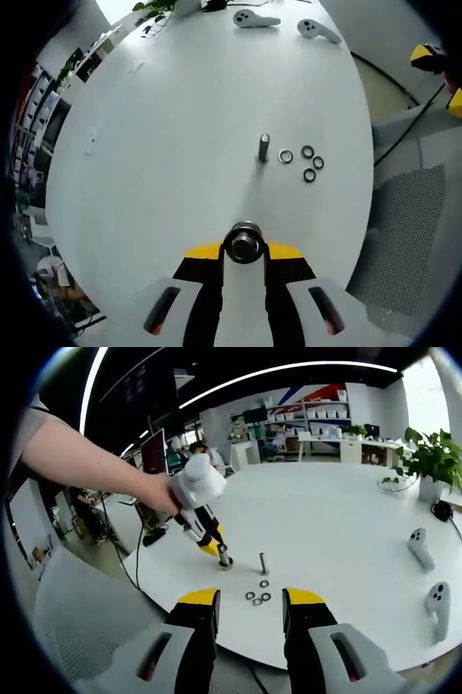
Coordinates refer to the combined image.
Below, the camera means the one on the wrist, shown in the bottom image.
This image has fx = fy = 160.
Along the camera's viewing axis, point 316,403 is 141.3 inches out.
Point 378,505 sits 15.4 inches from the camera.
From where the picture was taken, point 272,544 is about 16.2 inches away.
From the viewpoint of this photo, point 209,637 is 2.5 inches away.
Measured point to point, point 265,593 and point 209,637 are 10.0 inches apart.
